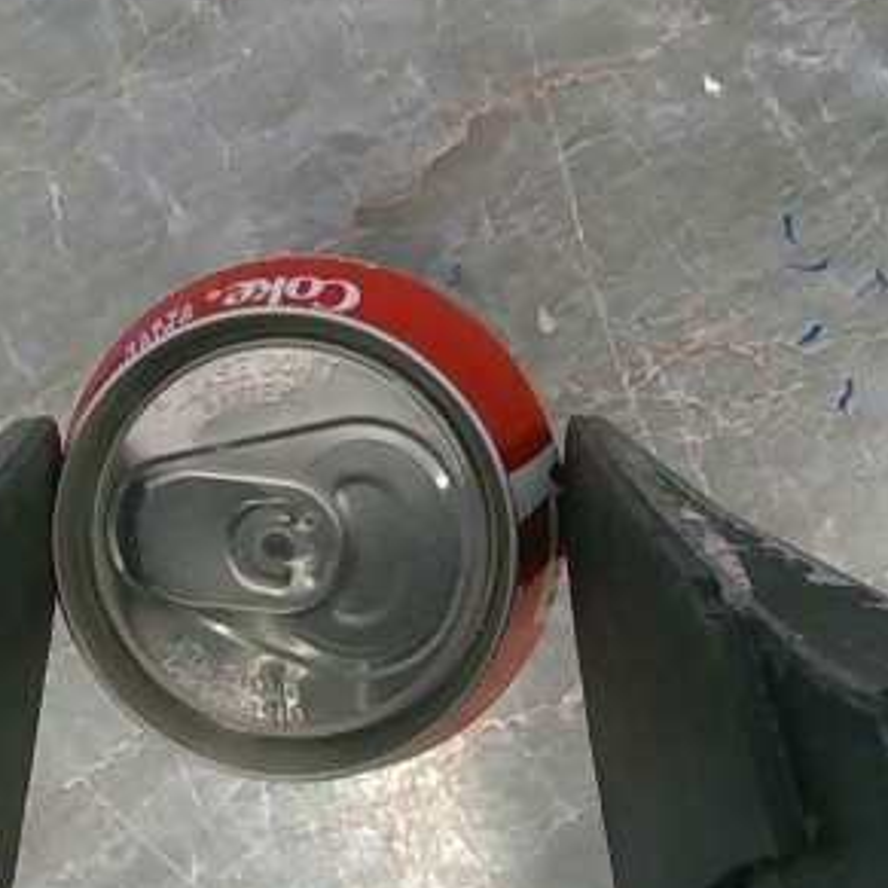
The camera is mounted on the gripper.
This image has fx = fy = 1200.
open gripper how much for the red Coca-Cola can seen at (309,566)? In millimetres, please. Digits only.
56

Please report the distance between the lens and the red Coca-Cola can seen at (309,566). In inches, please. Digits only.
5.2

